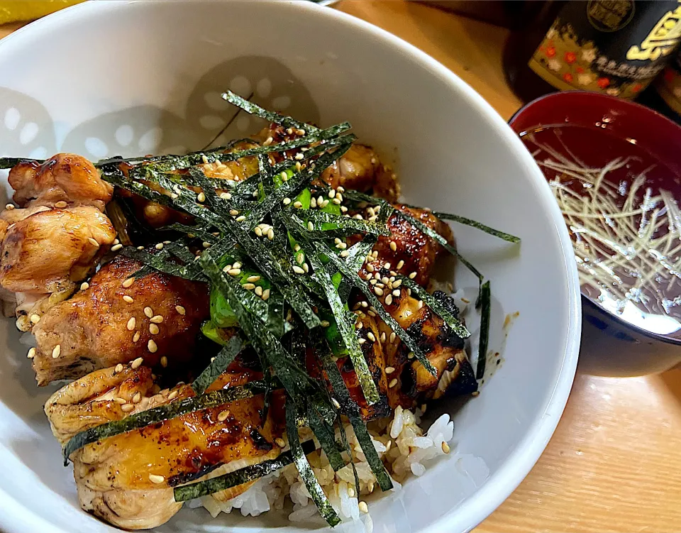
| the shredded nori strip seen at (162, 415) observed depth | 18 cm |
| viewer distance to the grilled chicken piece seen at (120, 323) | 19 cm |
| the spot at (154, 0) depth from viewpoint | 23 cm |
